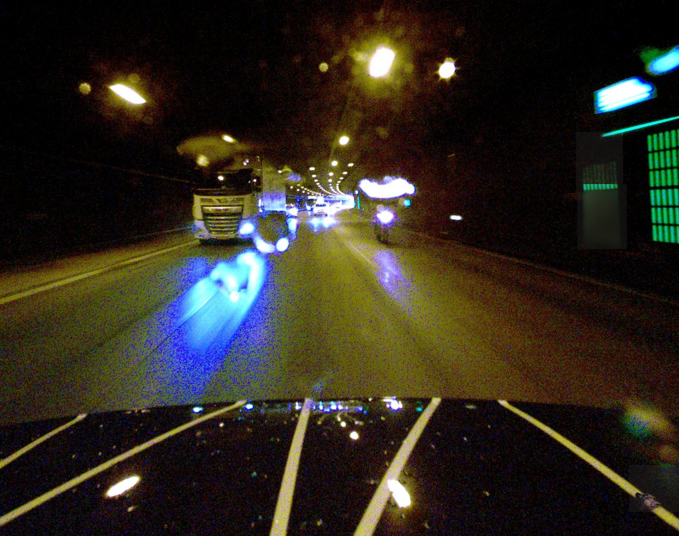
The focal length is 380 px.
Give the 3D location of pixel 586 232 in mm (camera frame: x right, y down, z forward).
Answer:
(6073, -923, 9873)

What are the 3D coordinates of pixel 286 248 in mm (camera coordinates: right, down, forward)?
(-2119, -783, 14630)

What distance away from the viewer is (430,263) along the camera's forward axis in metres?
9.97

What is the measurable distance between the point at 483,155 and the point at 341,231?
8770 mm

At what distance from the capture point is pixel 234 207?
1459 cm

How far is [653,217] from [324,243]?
33.1 feet

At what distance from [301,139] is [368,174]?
28287mm

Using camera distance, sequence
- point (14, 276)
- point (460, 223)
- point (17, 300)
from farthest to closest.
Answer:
point (460, 223), point (14, 276), point (17, 300)

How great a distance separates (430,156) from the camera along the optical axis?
68.5 ft

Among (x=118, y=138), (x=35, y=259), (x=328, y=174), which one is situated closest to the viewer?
(x=35, y=259)

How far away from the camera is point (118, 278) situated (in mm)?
8928

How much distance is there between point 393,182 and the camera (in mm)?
31884

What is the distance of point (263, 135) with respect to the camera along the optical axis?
1686 centimetres

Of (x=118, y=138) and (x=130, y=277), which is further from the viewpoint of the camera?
(x=118, y=138)

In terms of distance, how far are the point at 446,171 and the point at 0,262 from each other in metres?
18.0

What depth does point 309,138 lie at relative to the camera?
18387 millimetres

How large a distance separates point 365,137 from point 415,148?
13.3ft

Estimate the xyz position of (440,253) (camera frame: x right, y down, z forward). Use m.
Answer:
(2.99, -0.48, 11.74)

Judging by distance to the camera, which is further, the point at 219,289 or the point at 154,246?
the point at 154,246

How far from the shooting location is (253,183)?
1473cm

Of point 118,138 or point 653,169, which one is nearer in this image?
point 653,169

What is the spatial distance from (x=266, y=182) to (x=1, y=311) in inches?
530

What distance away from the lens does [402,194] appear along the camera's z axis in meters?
28.7
